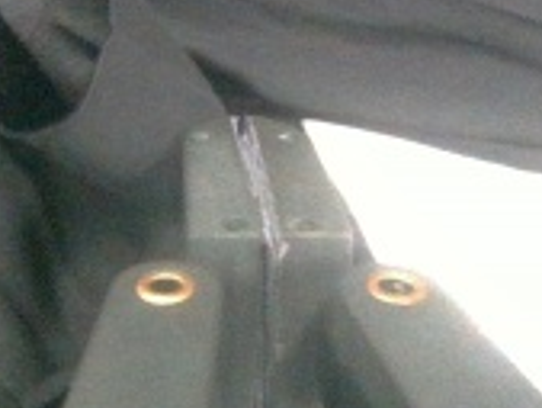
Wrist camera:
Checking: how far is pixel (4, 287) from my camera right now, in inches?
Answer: about 4.0 inches
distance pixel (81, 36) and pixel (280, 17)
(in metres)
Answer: about 0.050 metres
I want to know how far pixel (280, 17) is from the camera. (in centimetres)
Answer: about 15.2 centimetres
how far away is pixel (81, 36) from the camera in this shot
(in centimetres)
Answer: about 11.9 centimetres
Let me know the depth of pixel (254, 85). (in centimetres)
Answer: about 14.2 centimetres
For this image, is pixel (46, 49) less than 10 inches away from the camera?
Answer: yes
